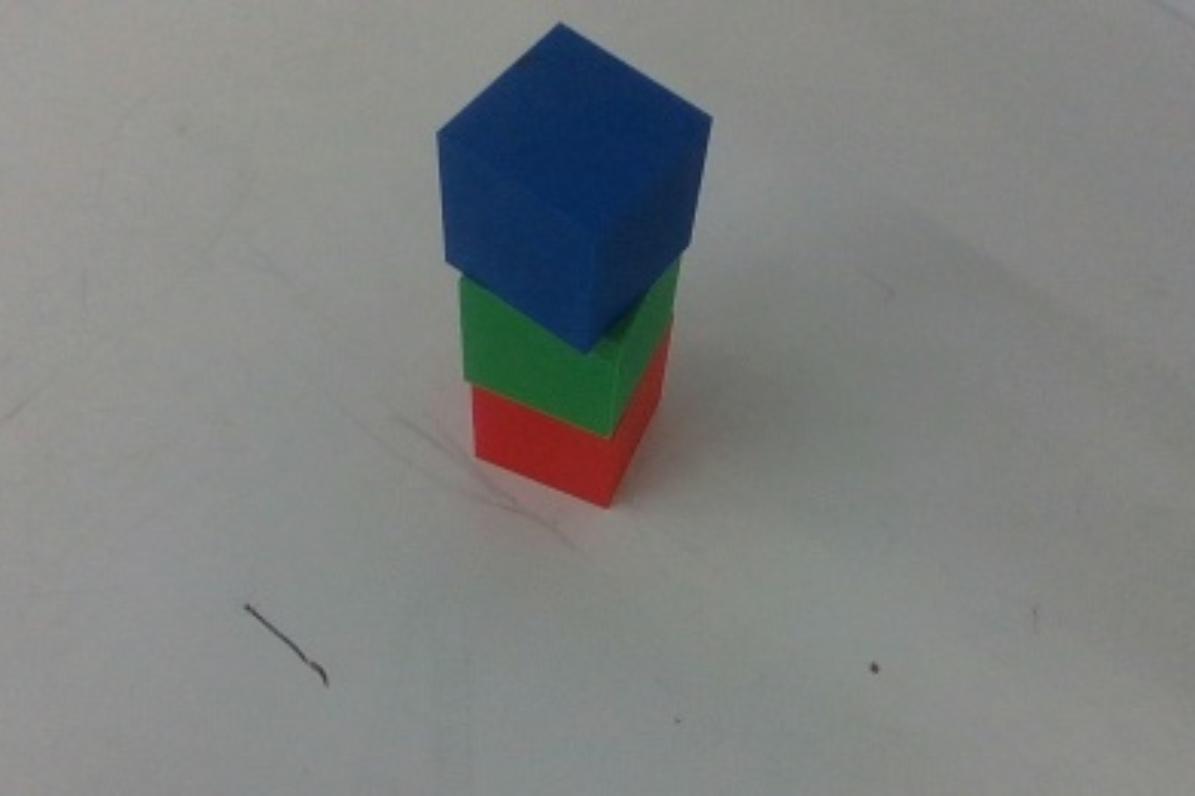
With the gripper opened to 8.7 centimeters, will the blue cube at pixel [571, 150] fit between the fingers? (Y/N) Y
